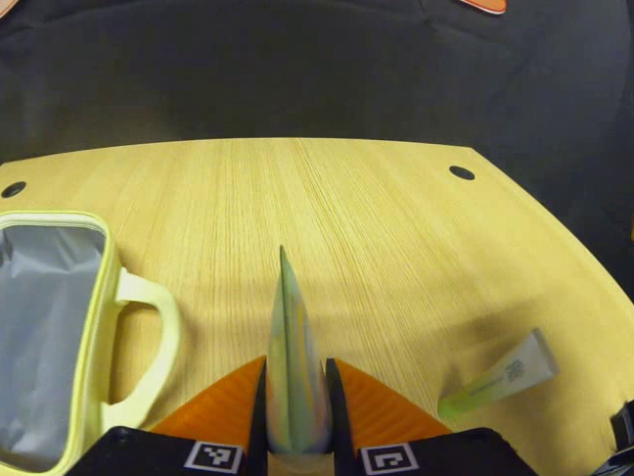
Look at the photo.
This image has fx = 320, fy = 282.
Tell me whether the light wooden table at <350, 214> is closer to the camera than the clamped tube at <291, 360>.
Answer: No
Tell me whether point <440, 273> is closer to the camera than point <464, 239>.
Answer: Yes
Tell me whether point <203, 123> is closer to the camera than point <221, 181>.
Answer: No
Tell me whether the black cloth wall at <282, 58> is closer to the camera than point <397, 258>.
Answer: No
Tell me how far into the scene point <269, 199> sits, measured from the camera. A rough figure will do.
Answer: Approximately 44 centimetres
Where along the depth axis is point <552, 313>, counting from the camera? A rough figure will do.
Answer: Approximately 31 centimetres
